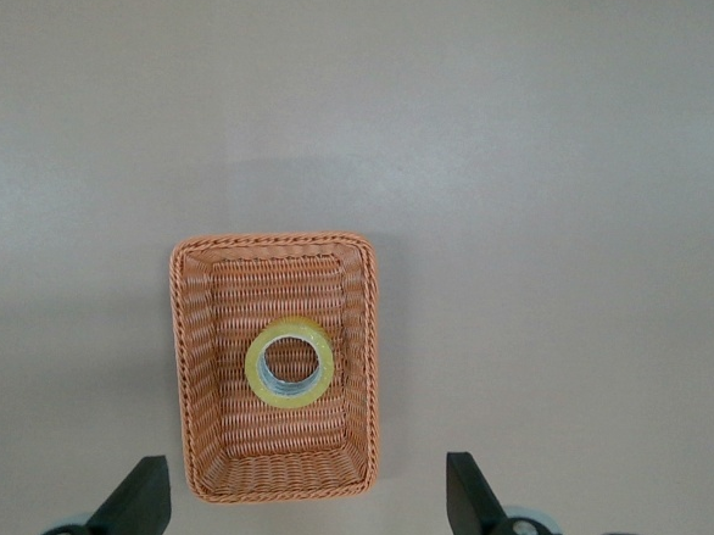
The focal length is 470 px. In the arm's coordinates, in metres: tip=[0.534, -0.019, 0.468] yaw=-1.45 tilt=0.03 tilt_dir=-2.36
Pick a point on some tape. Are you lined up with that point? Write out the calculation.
Tape: at (285, 395)
Where the gripper would land: (321, 288)
Gap right in the image: about -0.048 m
Gap up in the image: about -0.133 m
Image right, in the arm's axes = (cos(yaw), sin(yaw)) = (cos(-1.45), sin(-1.45)) = (0.121, -0.993)
Image up, in the arm's axes = (-sin(yaw), cos(yaw)) = (0.993, 0.121)
Move = gap right * image right + gap up * image up = -0.048 * (0.121, -0.993) + (-0.133) * (0.993, 0.121) = (-0.138, 0.032) m
New position = tip + move = (0.534, -0.019) + (-0.138, 0.032) = (0.396, 0.013) m
Distance to move = sqrt((-0.138)^2 + 0.032^2) = 0.142 m
Lined up (within 0.02 m)? 0.142 >= 0.02, so no
